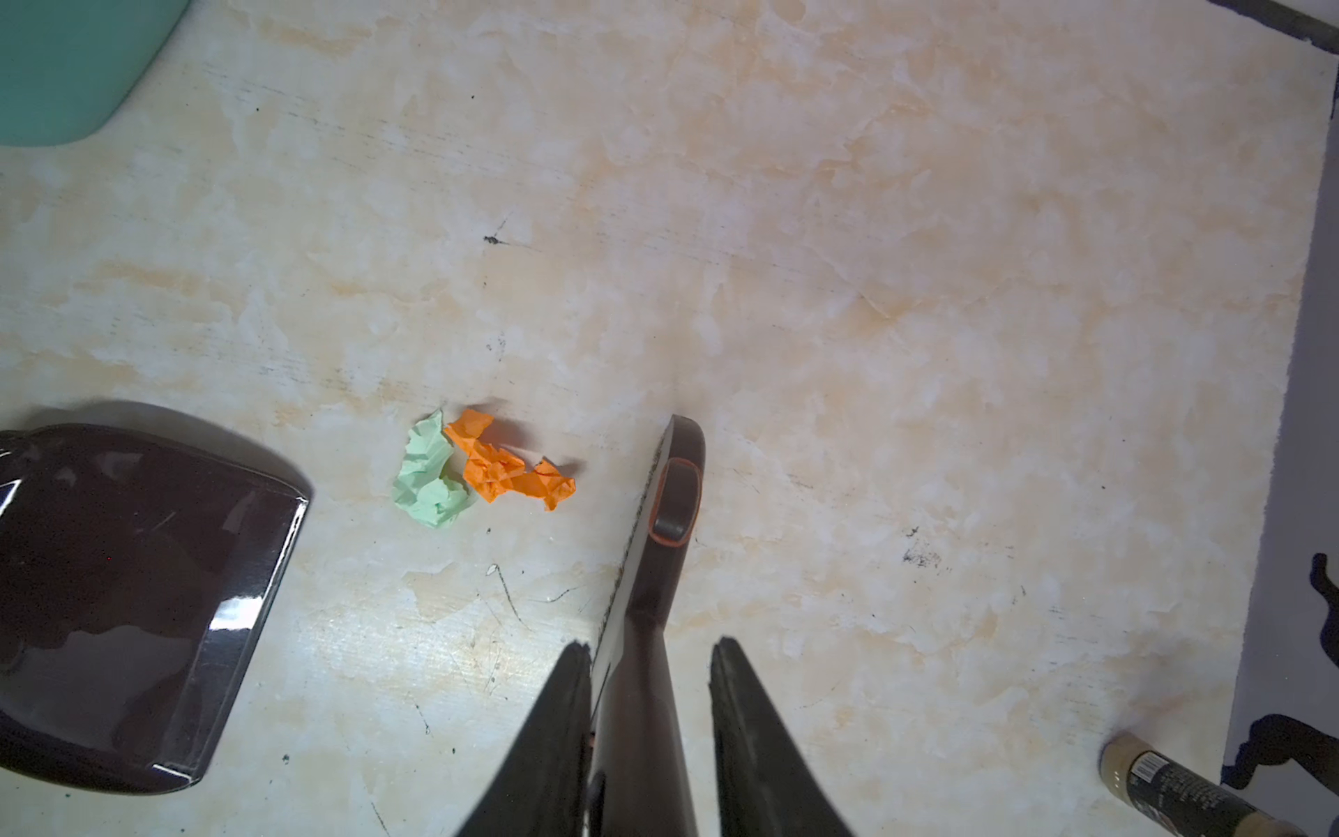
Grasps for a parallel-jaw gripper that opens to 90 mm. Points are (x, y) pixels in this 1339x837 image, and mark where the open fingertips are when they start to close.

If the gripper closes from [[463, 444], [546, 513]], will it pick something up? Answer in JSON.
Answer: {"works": false, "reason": "too_narrow"}

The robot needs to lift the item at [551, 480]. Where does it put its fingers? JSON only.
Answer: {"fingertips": [[474, 513], [526, 437]]}

